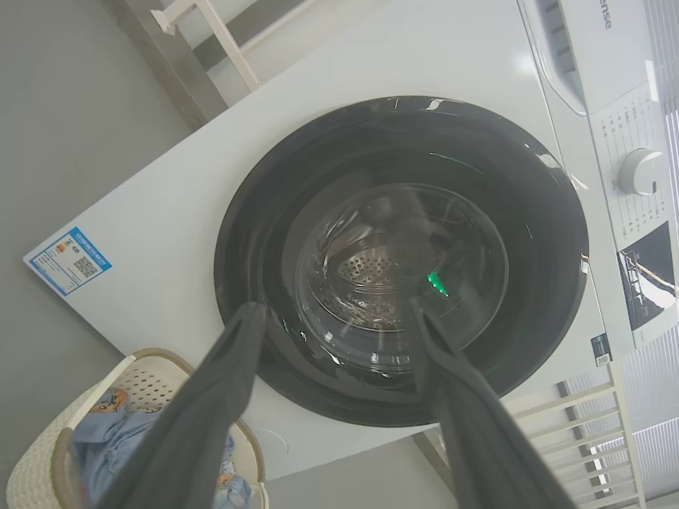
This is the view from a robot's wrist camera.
Between the control dial at 640,171 and the white rack at 594,442, what's the distance?
(a) 242.6cm (b) 71.4cm (c) 161.3cm (d) 107.3cm
c
What depth does the camera see the spot at pixel 635,427 at?
(a) 23.5cm (b) 42.9cm (c) 142.2cm (d) 78.1cm
c
Measure how far the spot at pixel 616,73 and the spot at pixel 160,107 are from each other.
(a) 63.9cm (b) 98.3cm
b
In this photo, does the control dial at 640,171 lie less than 70cm from the point the shot was taken from?
(a) Yes (b) No
a
